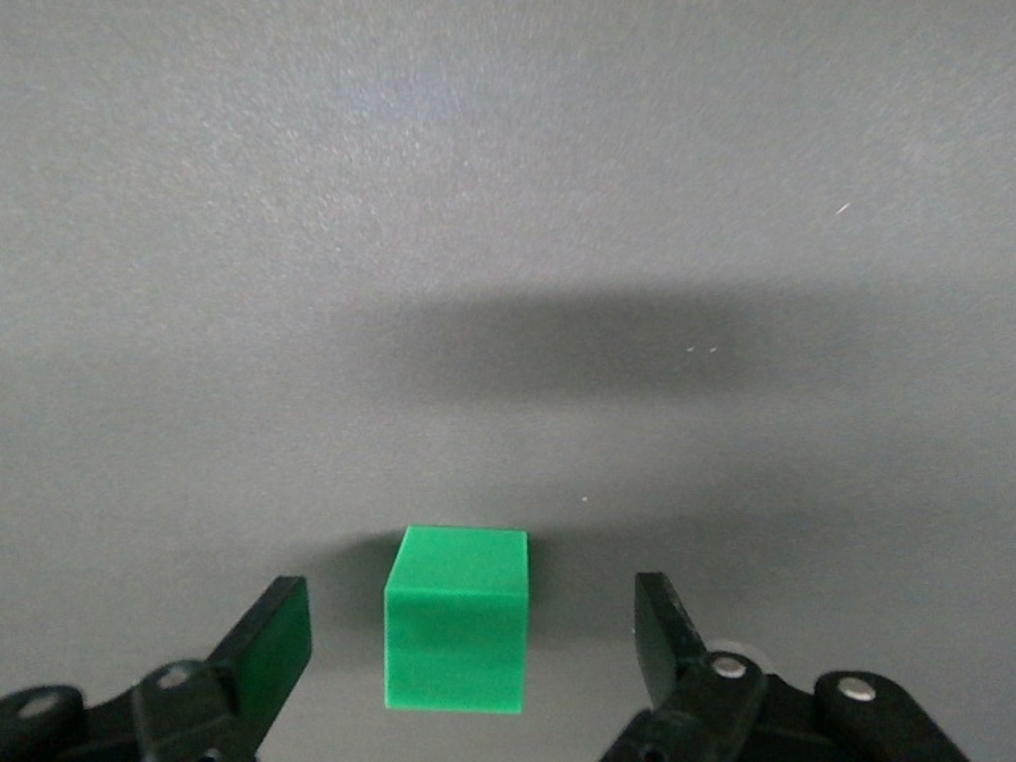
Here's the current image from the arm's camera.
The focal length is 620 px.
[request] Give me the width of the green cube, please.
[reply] 0.036 metres.
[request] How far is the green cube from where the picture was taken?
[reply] 0.153 metres.
